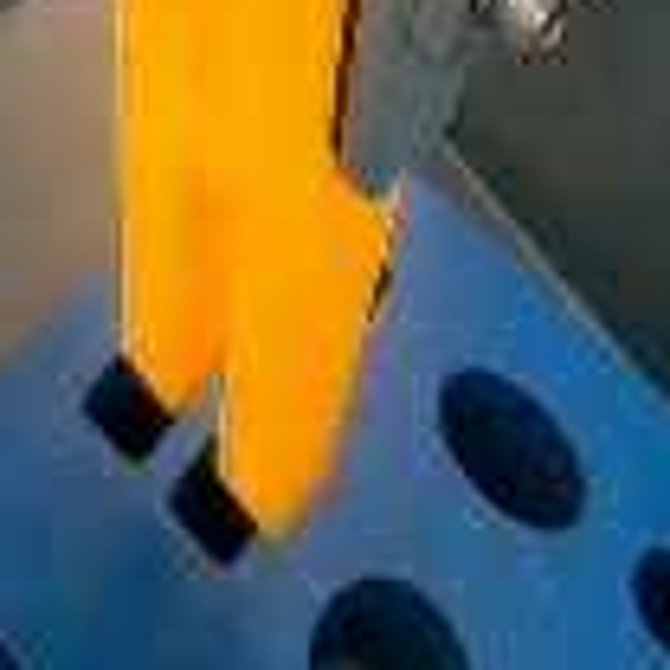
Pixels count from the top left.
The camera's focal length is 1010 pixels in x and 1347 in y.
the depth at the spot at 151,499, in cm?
It's roughly 27.6 cm from the lens.
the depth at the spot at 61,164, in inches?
Approximately 14.8 in.
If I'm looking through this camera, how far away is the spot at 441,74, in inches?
About 4.9 in from the camera.
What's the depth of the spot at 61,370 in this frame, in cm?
28.6 cm from the camera.
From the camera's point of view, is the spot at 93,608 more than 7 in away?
Yes.
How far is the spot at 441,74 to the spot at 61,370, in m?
Looks like 0.188 m.
